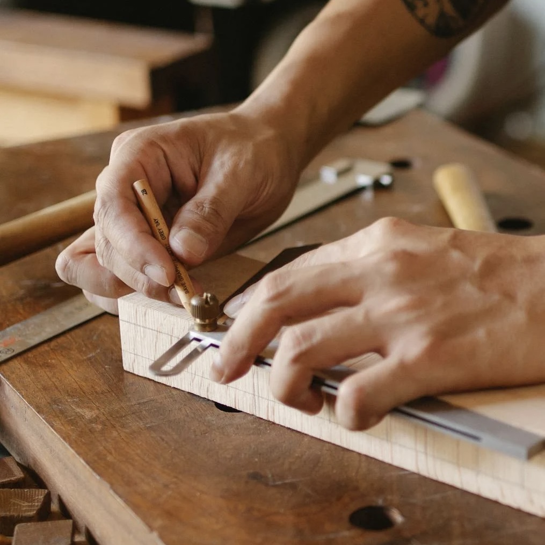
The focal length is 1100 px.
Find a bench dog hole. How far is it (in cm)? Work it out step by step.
Position in the image: (375, 517)
Edge pixels: (348, 518), (402, 517)
Size in the image = √((402 - 348)² + (518 - 517)²) = 54 px
Actual size ≈ 2.5 cm
Distance = focal length × actual size / size in the image = 1100 × 2.5 / 54 = 50.9 cm
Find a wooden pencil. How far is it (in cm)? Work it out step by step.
Position in the image: (162, 239)
Edge pixels: (139, 180), (190, 313)
Size in the image = √((190 - 139)² + (313 - 180)²) = 142 px
Actual size ≈ 8.0 cm
Distance = focal length × actual size / size in the image = 1100 × 8.0 / 142 = 62.0 cm
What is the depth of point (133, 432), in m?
0.56
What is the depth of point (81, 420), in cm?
57.2
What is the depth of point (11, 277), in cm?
74.8
